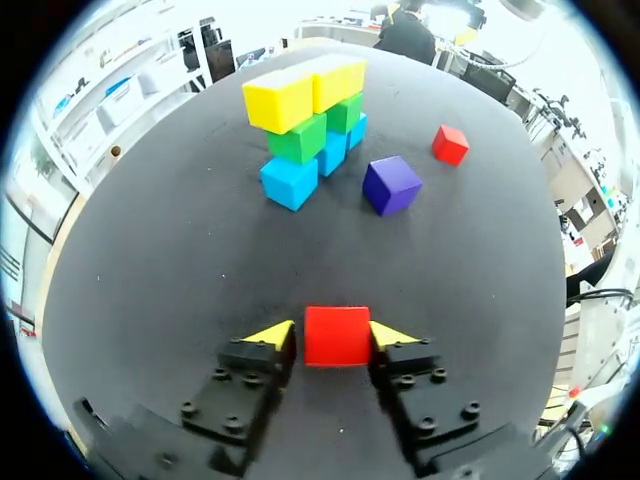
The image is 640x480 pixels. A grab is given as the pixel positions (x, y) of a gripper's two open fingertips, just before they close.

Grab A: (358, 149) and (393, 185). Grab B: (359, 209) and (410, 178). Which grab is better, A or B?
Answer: B

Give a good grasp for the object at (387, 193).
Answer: [[351, 173], [421, 220]]

